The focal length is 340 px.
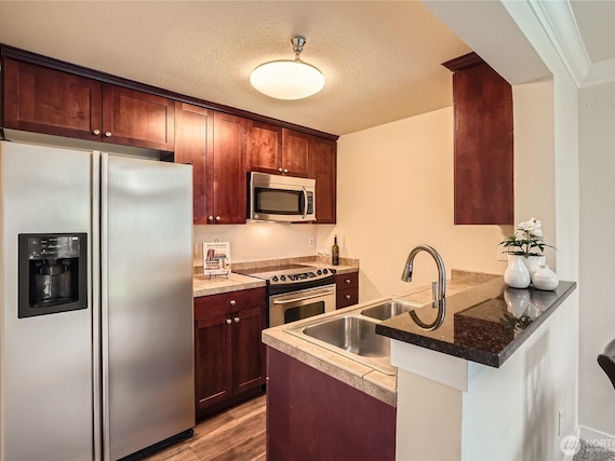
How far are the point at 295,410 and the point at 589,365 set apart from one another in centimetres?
190

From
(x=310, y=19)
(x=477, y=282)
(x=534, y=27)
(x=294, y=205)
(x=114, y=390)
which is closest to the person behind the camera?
(x=534, y=27)

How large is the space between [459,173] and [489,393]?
56.4 inches

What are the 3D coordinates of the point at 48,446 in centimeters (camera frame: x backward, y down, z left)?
(-169, 107, 129)

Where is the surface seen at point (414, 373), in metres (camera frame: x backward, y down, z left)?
(-0.92, 0.39, -0.29)

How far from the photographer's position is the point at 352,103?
266 centimetres

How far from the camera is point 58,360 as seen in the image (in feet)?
5.59

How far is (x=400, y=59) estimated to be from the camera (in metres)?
1.94

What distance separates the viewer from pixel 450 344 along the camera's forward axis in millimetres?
816

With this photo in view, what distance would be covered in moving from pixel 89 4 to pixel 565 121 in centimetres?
237

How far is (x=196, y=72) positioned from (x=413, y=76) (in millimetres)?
1392

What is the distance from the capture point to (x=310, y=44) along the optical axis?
5.86ft

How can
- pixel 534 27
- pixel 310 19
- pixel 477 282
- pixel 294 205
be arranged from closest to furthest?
pixel 534 27 < pixel 310 19 < pixel 477 282 < pixel 294 205

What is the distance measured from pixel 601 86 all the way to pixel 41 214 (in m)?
3.10

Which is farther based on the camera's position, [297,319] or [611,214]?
[297,319]

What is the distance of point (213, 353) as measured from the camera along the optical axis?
239 cm

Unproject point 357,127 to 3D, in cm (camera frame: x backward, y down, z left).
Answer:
(-338, -104, -50)

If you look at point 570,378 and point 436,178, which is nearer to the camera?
point 570,378

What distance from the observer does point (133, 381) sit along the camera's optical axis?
6.35ft

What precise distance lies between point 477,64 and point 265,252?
241 centimetres

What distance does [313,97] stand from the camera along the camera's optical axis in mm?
2544

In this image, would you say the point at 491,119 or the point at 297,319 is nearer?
the point at 491,119

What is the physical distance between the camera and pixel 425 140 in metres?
2.93
